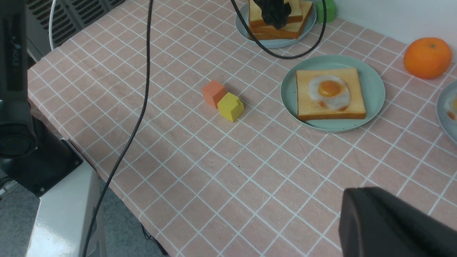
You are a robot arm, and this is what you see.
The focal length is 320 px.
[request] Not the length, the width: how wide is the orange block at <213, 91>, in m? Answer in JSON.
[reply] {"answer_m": 0.040}
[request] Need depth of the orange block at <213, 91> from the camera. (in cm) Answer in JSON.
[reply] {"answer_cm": 61.3}
